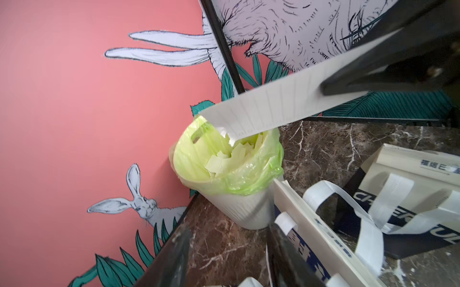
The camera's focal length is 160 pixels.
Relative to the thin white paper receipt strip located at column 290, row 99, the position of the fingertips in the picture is lower.
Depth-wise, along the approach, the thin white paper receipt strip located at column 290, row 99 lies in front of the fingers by 6.4 centimeters.
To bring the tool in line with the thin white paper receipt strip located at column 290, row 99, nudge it right.
